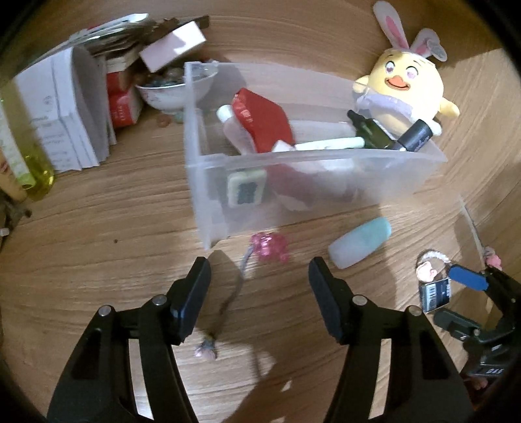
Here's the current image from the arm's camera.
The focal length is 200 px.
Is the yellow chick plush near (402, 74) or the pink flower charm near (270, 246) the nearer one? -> The pink flower charm.
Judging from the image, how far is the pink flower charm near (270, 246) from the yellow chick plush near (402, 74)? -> 351 mm.
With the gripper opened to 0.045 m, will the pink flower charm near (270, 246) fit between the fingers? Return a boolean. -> True
